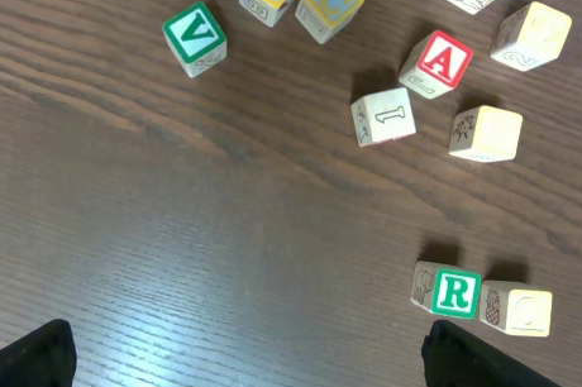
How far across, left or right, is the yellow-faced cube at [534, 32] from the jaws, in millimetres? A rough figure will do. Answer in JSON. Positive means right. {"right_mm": 187}
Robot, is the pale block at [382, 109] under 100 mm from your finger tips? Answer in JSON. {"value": false}
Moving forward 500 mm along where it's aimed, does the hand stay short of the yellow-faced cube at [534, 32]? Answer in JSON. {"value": false}
